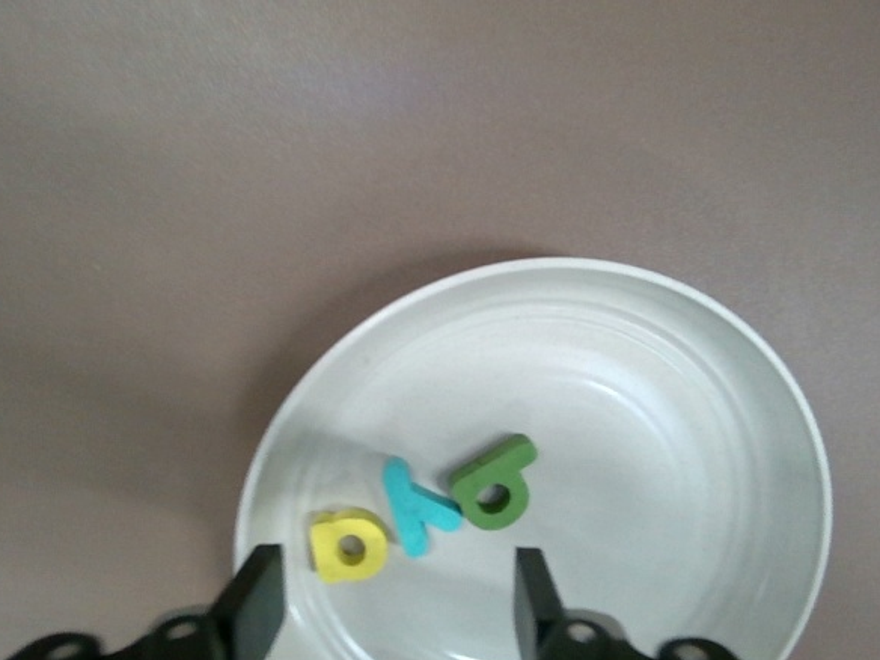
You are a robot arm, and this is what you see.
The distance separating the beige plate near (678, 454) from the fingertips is 109 mm.
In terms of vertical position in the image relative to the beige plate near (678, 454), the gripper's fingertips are further down.
